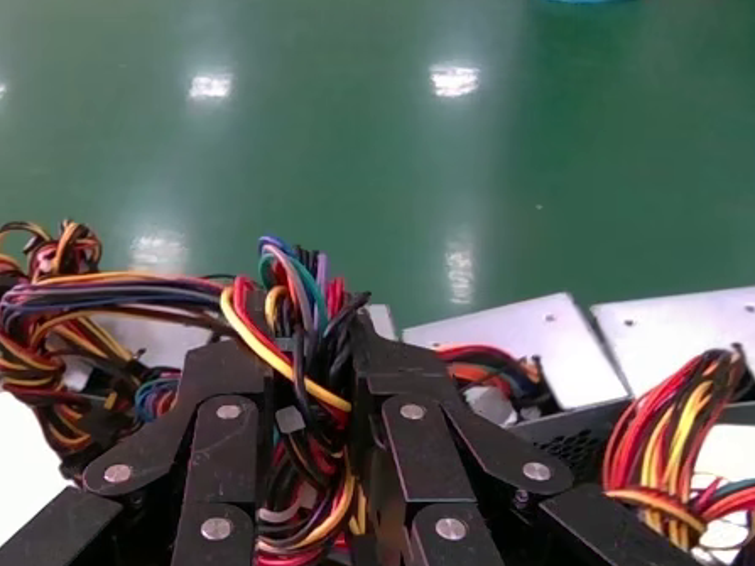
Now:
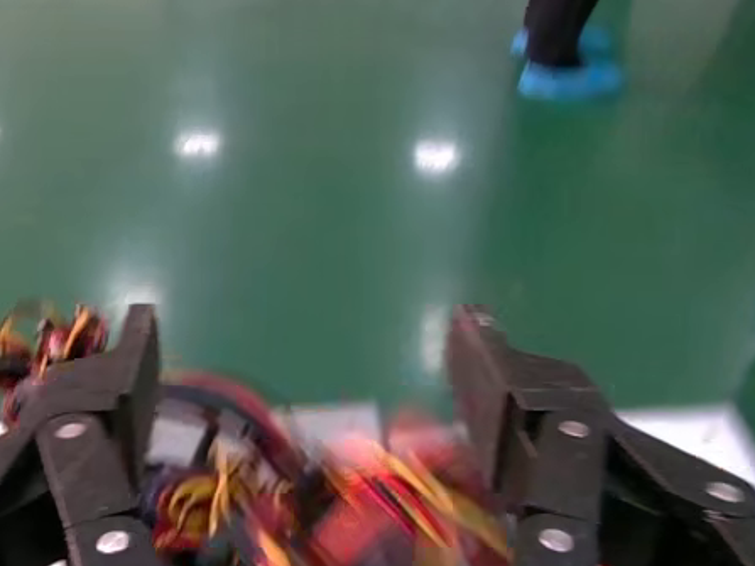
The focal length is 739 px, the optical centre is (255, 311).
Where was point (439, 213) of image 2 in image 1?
[458, 131]
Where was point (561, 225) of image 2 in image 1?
[586, 137]
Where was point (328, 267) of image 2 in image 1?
[346, 197]
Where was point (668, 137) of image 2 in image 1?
[696, 37]
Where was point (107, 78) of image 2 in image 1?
[108, 21]
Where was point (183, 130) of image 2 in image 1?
[190, 69]
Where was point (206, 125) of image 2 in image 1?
[214, 62]
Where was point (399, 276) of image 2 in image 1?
[419, 201]
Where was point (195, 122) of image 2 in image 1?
[201, 60]
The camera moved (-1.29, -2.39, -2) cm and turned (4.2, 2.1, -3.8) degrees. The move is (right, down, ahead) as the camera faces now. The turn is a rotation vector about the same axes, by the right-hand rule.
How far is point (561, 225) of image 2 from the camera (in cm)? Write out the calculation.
Match in image 1: (586, 137)
Lens distortion: small
Corrected for the turn = (586, 137) rotated by (-4.2, -2.1, 3.8) degrees = (559, 216)
Disparity in y = 216 − 225 = -9 px, too small to triangulate
Estimated depth ≈ 205.5 cm
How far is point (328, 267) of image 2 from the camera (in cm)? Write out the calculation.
Match in image 1: (346, 197)
Lens distortion: small
Corrected for the turn = (346, 197) rotated by (-4.2, -2.1, 3.8) degrees = (323, 258)
Disparity in y = 258 − 267 = -9 px, too small to triangulate
Estimated depth ≈ 194.6 cm
